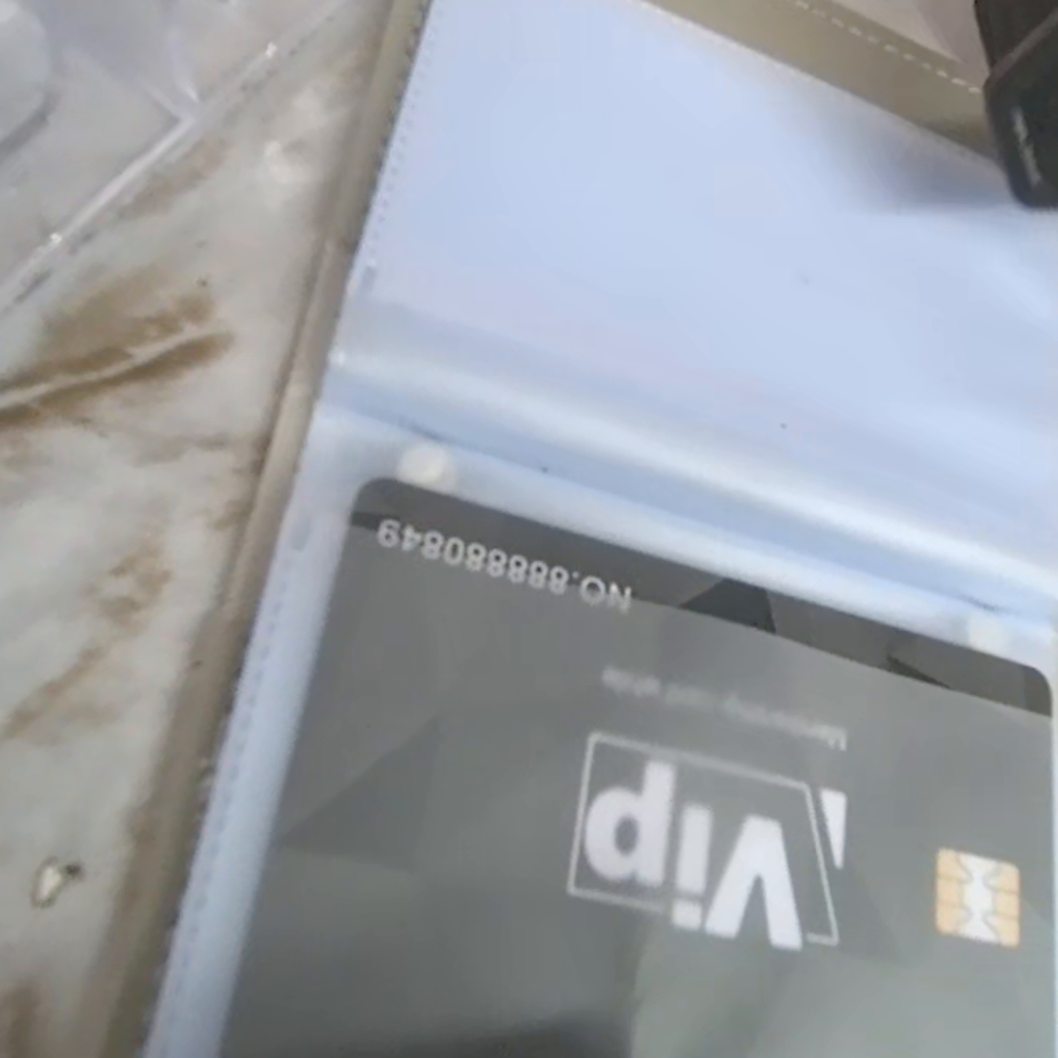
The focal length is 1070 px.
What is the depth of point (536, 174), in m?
0.124
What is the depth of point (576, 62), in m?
0.133
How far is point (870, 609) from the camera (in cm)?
12.1
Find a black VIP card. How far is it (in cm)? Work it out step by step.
Location: (668, 830)
Edges: (287, 777), (1054, 953)
Apparent size = √((1054 - 287)² + (953 - 777)²) = 787 px
Physical size ≈ 8.0 cm
Depth = focal length · physical size / apparent size = 1070 · 8.0 / 787 = 10.9 cm
